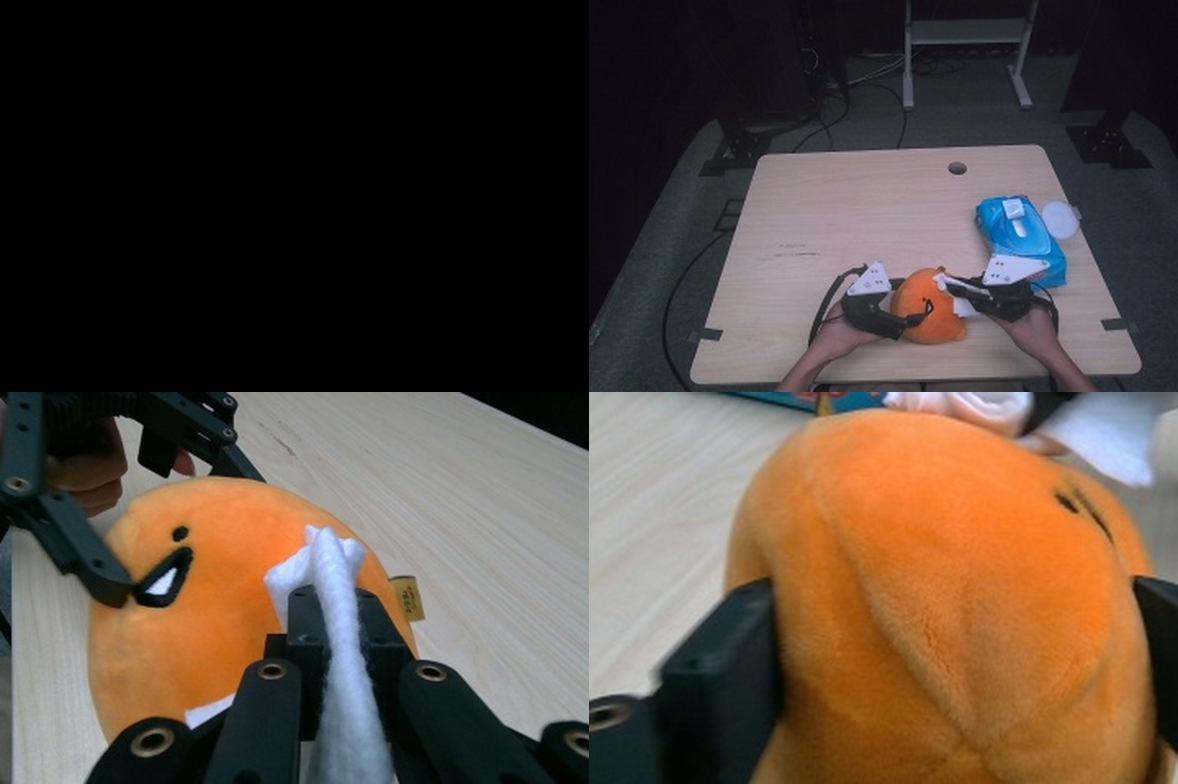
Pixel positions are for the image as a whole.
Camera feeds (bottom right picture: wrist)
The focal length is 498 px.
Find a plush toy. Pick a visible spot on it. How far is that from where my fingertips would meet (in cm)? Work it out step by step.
Where the fingertips would meet: pixel (959, 601), depth ≈ 11.2 cm
Plush toy: pixel (949, 631), depth ≈ 7.3 cm
Ahead = object depth - fingertip depth = 7.3 - 11.2 = -3.9 cm
Right of the fingertips ≈ -0.5 cm
Down from the fingertips ≈ 0.2 cm
Distance = sqrt(ahead^2 + right^2 + down^2) = sqrt((-3.9)^2 + (-0.5)^2 + 0.2^2) = 3.9 cm
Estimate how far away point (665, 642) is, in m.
0.183
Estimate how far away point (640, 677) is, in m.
0.172
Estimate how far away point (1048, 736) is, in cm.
7.1
